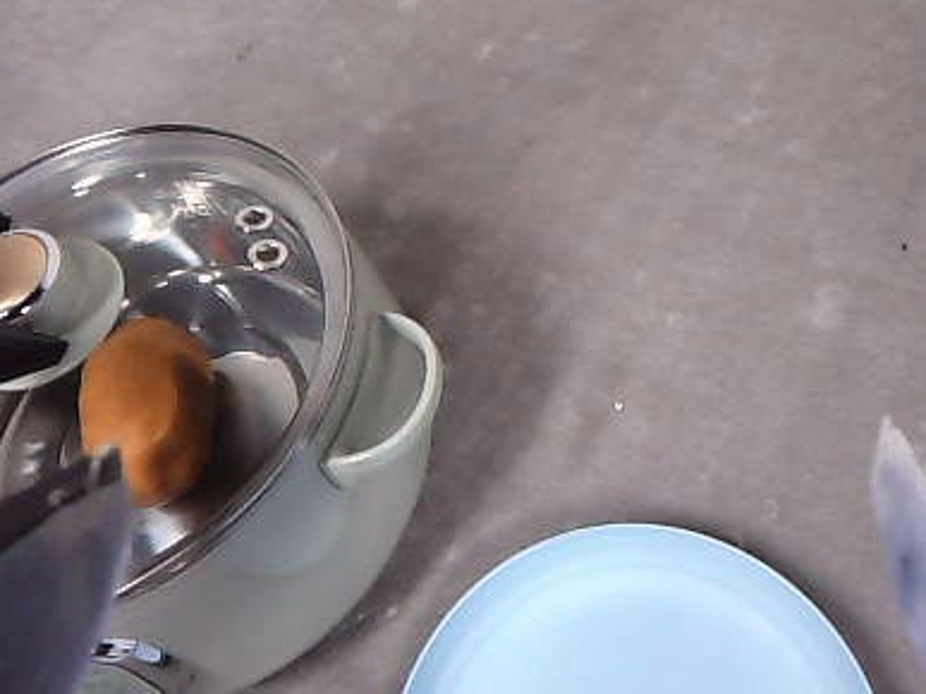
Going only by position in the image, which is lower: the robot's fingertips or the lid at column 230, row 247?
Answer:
The robot's fingertips
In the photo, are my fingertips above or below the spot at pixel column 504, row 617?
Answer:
Above
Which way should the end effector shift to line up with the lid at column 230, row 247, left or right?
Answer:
Left
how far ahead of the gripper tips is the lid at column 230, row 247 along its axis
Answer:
383 mm
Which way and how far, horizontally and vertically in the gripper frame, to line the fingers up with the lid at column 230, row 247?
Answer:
137 mm to the left, then 110 mm down
